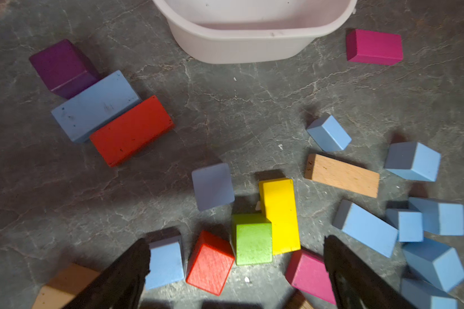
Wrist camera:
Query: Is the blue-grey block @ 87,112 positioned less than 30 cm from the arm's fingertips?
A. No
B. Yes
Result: B
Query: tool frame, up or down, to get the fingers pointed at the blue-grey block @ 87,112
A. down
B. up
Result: B
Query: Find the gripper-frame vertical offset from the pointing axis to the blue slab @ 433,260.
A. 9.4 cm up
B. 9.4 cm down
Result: B
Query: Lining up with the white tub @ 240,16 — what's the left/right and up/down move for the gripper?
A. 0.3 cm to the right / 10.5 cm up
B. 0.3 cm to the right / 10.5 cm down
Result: A
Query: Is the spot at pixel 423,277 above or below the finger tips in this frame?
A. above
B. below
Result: B
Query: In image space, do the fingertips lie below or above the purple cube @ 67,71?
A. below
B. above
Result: A
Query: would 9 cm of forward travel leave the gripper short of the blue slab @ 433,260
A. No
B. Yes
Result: A
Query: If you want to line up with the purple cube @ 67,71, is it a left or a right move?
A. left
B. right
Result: A
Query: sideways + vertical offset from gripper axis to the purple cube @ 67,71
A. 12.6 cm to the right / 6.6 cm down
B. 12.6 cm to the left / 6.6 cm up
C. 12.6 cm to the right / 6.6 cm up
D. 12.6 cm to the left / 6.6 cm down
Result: B
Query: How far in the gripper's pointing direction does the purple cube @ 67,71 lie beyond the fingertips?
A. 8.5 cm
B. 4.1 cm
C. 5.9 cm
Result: A
